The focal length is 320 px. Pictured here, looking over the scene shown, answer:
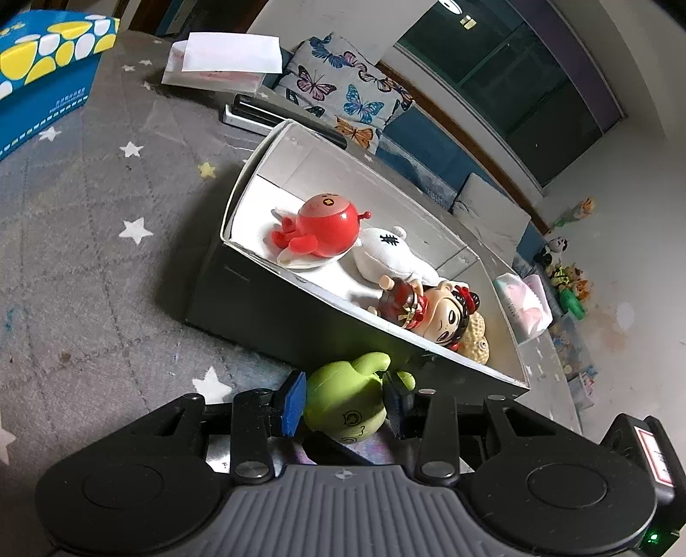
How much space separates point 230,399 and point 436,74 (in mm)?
2641

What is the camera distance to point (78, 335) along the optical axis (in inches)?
4.83

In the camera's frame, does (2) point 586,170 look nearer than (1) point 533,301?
No

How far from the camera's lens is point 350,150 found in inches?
20.06

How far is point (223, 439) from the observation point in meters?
0.145

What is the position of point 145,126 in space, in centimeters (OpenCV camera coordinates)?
(-19.6, -17.3, 23.2)

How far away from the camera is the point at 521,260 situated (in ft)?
7.296

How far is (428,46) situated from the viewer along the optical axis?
1.855m

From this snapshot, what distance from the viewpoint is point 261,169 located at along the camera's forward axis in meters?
0.283

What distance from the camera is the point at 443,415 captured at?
0.088 m

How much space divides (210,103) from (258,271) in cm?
33.4

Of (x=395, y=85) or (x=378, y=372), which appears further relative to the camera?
(x=395, y=85)

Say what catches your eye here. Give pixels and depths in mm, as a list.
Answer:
- box [275,313]: 158 mm
- red toy [322,223]: 220 mm
- white plush [395,257]: 271 mm
- star-patterned table [86,223]: 153 mm
- green toy [343,403]: 151 mm
- doll [442,313]: 258 mm

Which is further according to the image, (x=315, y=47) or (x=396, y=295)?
(x=315, y=47)

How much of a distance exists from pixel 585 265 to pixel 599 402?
1.083 metres

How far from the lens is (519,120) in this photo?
223.1 centimetres

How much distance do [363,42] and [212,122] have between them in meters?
1.757

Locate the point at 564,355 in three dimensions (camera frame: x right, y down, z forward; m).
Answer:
(1.401, 0.345, 1.670)
